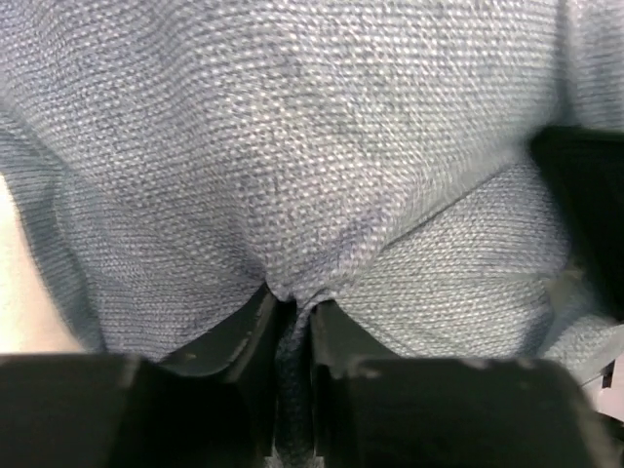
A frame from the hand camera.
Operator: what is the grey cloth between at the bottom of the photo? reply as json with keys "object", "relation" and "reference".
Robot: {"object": "grey cloth", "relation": "between", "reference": "black gripper fingers"}
Operator: Determine whether the surface at (551, 226) is positioned farther from the camera than the woven fabric located at (292, 146). Write 1 for yes and 0 for no.
Robot: 1
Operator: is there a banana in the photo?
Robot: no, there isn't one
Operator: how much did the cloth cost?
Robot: can't tell from the photo
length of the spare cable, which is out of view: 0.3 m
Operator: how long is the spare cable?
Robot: 0.3 m
Operator: the depth at the surface at (565, 52)? Tell me briefly.
Robot: 13.5cm from the camera.
